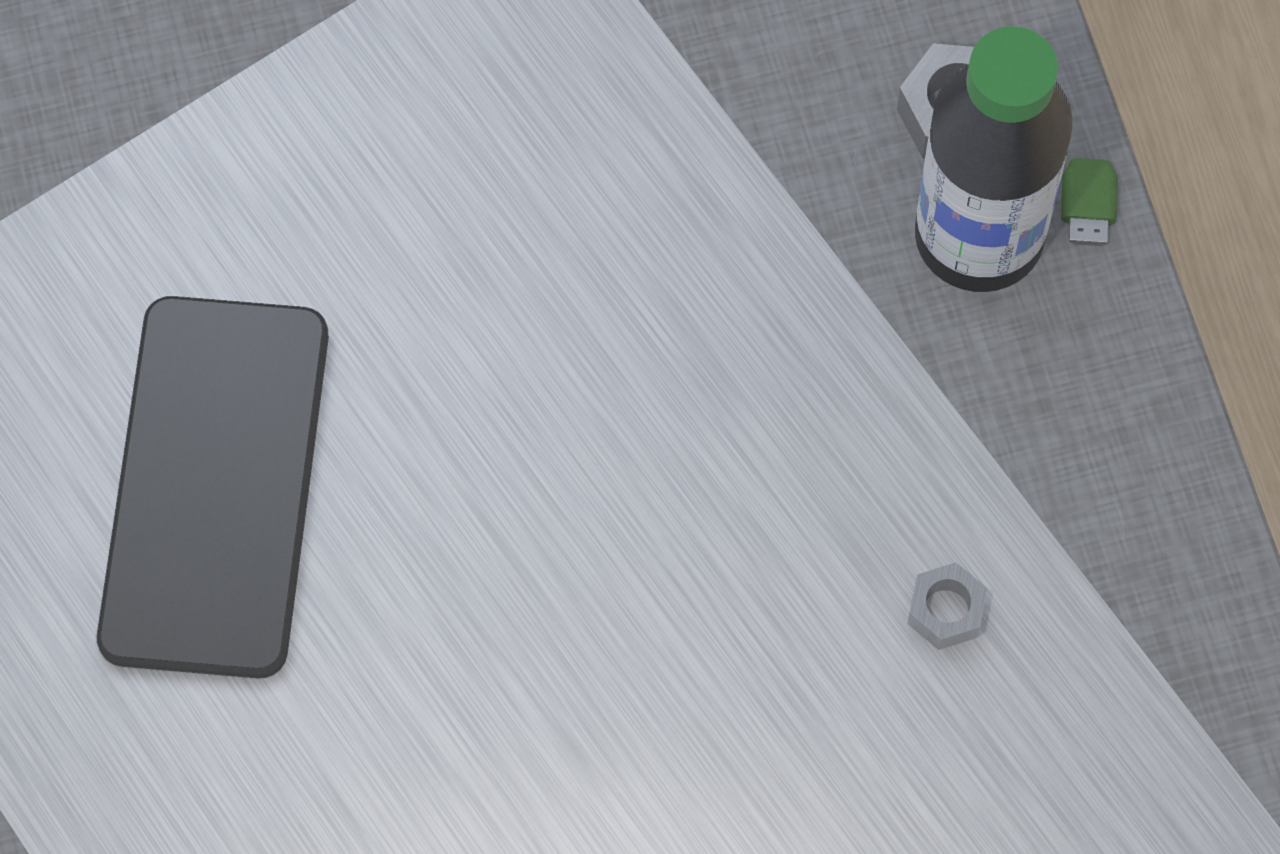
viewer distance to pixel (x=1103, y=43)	2.3 metres
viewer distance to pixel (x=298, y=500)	1.3 metres
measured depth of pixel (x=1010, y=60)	1.2 metres
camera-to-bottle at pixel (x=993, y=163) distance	1.3 metres
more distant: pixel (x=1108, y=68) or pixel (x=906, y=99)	pixel (x=1108, y=68)
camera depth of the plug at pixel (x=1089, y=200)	1.4 metres
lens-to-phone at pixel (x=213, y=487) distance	1.3 metres
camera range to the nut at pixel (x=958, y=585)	1.3 metres
